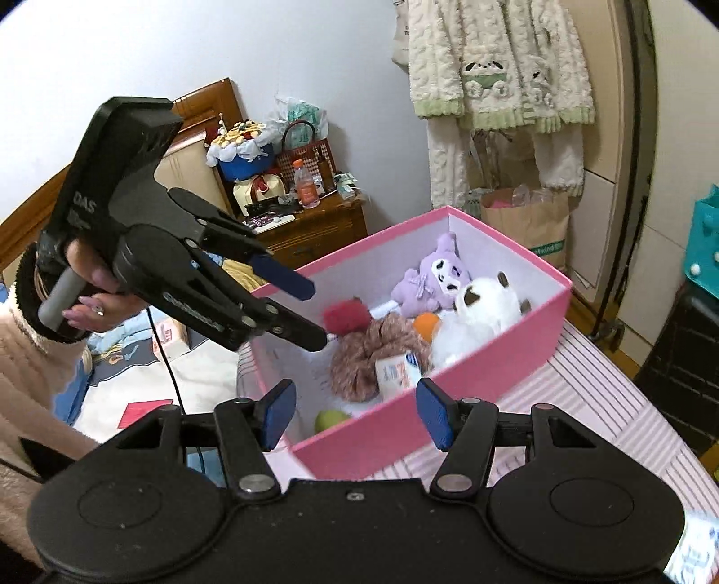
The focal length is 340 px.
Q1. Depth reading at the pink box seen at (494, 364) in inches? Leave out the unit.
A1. 10.3

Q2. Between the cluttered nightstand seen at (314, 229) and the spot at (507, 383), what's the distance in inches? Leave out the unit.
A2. 35.0

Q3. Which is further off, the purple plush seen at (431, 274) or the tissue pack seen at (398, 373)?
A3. purple plush

